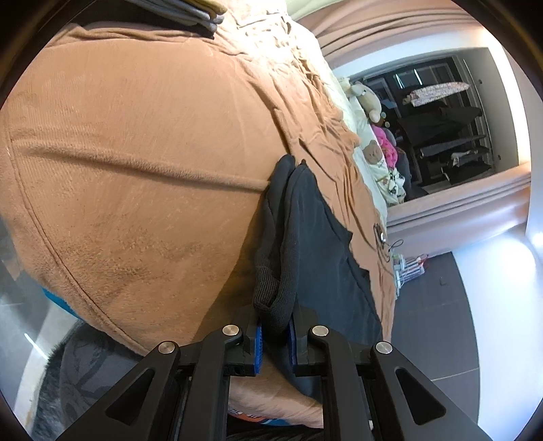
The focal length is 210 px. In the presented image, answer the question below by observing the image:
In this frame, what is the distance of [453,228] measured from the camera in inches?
57.93

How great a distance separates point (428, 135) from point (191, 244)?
2.237 meters

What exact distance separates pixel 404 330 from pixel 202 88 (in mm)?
2045

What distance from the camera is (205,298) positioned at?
0.437 feet

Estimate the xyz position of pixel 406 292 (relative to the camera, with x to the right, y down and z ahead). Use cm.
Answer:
(131.8, 57.8, 173.2)

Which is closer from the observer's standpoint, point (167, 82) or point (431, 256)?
point (167, 82)

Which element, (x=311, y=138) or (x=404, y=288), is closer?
(x=311, y=138)

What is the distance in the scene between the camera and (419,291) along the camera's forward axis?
1637 mm

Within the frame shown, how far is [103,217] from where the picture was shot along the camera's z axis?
0.282 feet

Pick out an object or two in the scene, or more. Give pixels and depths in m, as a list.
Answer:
- tan fleece blanket (135,152): 0.109 m

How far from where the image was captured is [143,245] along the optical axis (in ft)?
0.344

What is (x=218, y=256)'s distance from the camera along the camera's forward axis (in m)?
0.153

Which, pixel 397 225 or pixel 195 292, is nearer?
pixel 195 292

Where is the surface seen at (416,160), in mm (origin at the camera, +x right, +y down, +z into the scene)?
(1808, -944, 2078)

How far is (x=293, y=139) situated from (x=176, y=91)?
0.257 meters

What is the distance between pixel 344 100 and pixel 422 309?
1.828 metres

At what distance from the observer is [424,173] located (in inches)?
84.09

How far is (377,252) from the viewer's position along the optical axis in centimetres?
79.0
